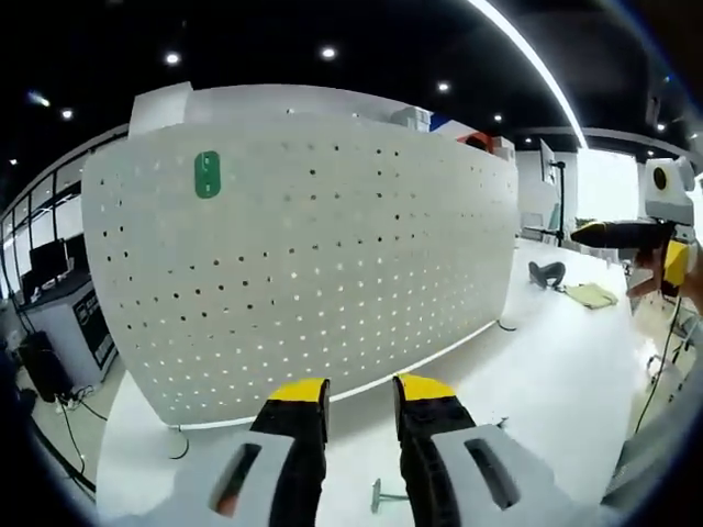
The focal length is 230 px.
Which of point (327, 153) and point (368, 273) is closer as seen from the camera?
point (327, 153)

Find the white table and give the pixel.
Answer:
[549,363]

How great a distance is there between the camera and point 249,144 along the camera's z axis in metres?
0.18

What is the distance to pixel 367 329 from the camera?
29.7cm

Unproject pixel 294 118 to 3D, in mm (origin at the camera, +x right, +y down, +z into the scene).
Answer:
(-62, -149, 188)

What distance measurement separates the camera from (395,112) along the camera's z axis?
8.346 ft

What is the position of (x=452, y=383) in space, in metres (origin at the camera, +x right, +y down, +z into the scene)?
(0.154, 0.186, 0.323)

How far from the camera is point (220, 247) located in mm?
192

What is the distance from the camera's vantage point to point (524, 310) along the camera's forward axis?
52.3cm

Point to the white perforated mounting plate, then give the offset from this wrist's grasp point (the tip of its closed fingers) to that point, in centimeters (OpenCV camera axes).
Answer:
(308, 253), offset (-4.8, -6.7, 11.0)

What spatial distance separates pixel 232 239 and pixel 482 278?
41.5cm

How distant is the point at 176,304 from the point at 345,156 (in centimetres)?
23.3

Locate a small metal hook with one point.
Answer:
[382,496]

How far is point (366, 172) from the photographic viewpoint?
0.785 ft

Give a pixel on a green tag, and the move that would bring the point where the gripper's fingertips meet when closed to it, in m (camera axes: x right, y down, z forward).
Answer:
[207,174], offset (-0.135, -0.137, 0.043)

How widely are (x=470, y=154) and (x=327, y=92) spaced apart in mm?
2924

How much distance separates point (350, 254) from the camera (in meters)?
0.26

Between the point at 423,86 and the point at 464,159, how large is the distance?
343.9 centimetres

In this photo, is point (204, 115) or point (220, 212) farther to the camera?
point (204, 115)

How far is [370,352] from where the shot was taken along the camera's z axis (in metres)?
0.31

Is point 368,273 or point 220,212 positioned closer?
point 220,212
